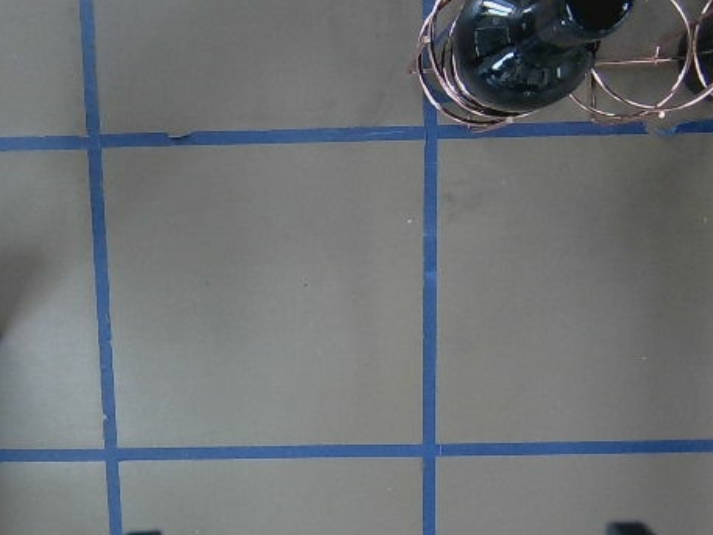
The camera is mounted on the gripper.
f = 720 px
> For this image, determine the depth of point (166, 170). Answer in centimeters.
52
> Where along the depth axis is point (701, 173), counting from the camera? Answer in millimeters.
529
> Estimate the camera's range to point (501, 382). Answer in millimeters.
548
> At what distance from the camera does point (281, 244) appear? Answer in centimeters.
53
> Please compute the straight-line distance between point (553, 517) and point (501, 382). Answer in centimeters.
12
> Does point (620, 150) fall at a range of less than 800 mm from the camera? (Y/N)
Y
